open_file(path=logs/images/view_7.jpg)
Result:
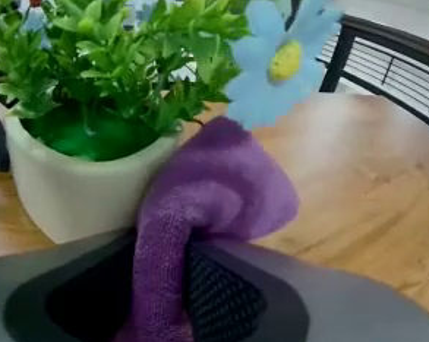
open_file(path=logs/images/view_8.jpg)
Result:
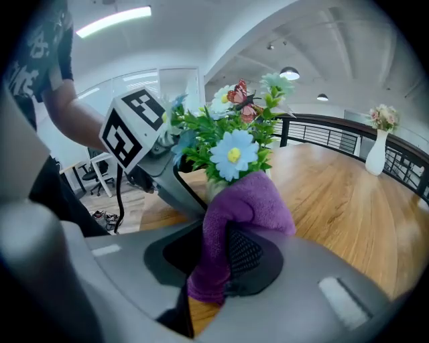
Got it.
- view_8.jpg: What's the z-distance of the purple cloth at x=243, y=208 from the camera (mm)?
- 90 mm
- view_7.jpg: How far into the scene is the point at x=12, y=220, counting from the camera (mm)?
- 120 mm
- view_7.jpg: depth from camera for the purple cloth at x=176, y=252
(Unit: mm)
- 93 mm
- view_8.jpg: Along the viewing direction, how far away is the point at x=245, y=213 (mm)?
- 88 mm
